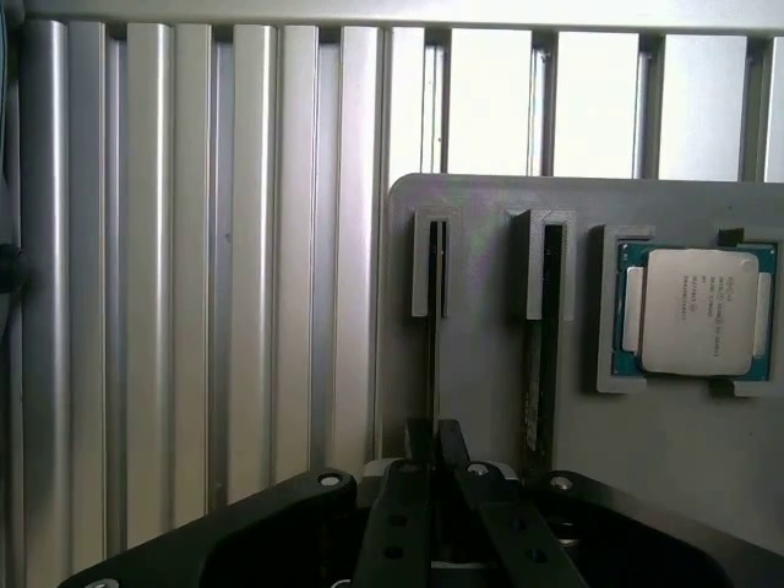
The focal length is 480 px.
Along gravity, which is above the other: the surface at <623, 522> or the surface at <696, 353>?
The surface at <623, 522>.
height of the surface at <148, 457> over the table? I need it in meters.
Approx. 0.000 metres.
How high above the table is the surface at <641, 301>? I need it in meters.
Approx. 0.021 metres.
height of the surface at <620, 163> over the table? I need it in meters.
Approx. 0.000 metres.
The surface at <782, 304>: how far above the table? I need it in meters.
Approx. 0.020 metres.
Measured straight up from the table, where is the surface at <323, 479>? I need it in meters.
Approx. 0.079 metres.
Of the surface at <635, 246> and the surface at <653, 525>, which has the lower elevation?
The surface at <635, 246>.
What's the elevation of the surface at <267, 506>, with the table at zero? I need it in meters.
Approx. 0.092 metres.
